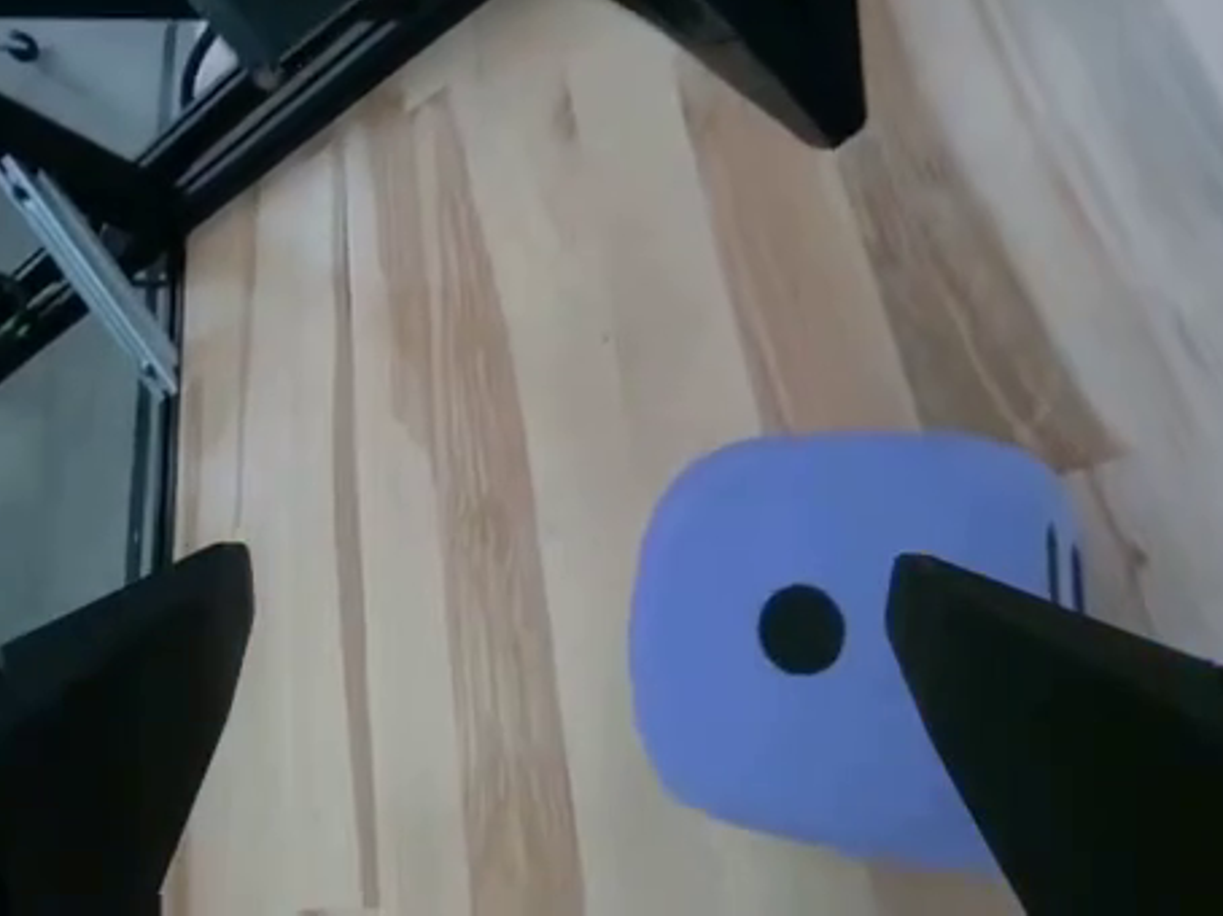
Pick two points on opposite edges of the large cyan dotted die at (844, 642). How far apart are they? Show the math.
Physical size ≈ 7.6 cm
Edge pixels: (792, 836), (900, 435)
Size in pixels = √((900 − 792)² + (836 − 435)²) = 415 px
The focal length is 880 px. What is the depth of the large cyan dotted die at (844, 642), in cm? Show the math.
Distance from the camera = focal length × physical size ÷ size in pixels = 880 × 7.6 ÷ 415 = 16.1 cm
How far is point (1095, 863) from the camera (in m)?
0.075
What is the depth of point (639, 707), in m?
0.182
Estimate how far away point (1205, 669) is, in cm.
7.4
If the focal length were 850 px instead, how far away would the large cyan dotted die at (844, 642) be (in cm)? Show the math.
Distance from the camera = focal length × physical size ÷ size in pixels = 850 × 7.6 ÷ 415 = 15.6 cm
